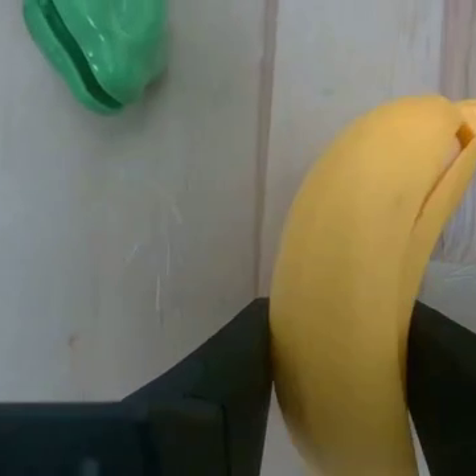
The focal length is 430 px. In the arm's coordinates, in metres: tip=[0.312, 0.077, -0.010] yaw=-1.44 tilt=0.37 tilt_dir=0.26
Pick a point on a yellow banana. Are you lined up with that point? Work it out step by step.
Yellow banana: at (385, 185)
Where the gripper would land: (335, 314)
Error right in the picture ≈ 0.008 m
Error up in the picture ≈ 0.029 m
Picture right, in the arm's axes = (cos(yaw), sin(yaw)) = (cos(-1.44), sin(-1.44)) = (0.130, -0.991)
Picture up, in the arm's axes = (-sin(yaw), cos(yaw)) = (0.991, 0.130)
Move = error right × picture right + error up × picture up = 0.008 × (0.130, -0.991) + 0.029 × (0.991, 0.130) = (0.030, -0.004) m
Goal = tip + move = (0.312, 0.077) + (0.030, -0.004) = (0.342, 0.073) m
Length of the move = √(0.030² + (-0.004)²) = 0.030 m
Lined up (within 0.02 m)? 0.030 ≥ 0.02, so no
